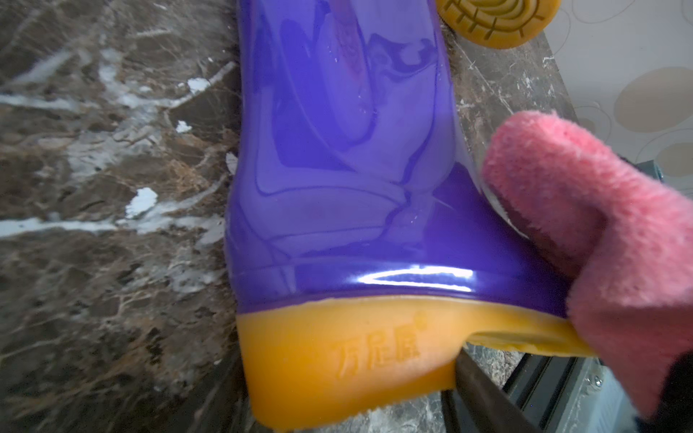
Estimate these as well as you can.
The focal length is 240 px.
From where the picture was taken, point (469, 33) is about 0.26 m away.
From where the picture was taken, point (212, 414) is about 0.07 m away.
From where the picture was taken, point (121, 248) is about 0.09 m away.
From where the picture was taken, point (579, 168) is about 0.08 m away.
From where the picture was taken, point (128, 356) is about 0.08 m away.
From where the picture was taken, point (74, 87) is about 0.09 m away.
